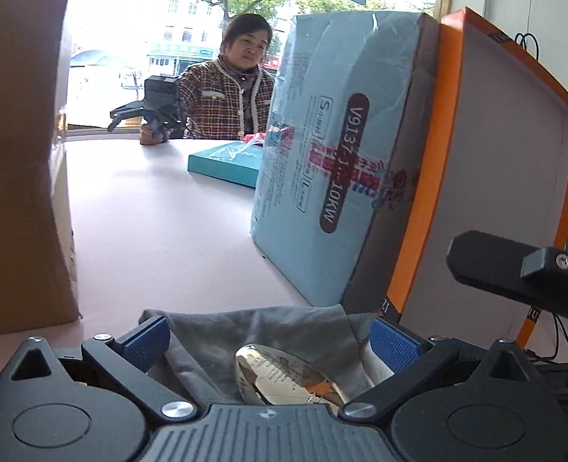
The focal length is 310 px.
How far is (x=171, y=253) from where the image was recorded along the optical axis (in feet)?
0.989

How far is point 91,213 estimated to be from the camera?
33.4cm

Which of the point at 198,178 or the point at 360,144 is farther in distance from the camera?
the point at 198,178

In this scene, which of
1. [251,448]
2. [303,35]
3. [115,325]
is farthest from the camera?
[303,35]

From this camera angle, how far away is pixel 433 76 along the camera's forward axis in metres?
0.166

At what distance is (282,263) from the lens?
308 millimetres

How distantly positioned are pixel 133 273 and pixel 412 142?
0.836 ft

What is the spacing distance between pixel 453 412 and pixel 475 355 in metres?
0.035

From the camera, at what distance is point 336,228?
0.783ft

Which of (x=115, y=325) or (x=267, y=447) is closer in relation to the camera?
(x=267, y=447)

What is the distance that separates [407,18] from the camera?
152 mm

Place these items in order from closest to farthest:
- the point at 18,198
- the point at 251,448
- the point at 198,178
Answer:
the point at 251,448 → the point at 18,198 → the point at 198,178

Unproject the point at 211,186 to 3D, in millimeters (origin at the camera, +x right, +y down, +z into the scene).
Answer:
(-118, -73, 490)

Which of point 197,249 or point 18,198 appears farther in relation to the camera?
point 197,249

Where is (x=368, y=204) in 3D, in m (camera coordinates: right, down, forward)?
(0.059, -0.019, 0.209)

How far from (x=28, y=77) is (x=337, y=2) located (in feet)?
13.391

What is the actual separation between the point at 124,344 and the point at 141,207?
323 mm

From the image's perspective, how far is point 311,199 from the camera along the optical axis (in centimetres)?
26.2

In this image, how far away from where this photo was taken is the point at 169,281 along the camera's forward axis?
10.36 inches

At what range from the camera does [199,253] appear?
0.314 meters

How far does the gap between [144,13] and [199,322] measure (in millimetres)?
3610

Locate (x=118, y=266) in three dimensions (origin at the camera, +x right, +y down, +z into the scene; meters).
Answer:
(-0.157, 0.033, 0.262)

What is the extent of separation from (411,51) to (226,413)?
0.672ft
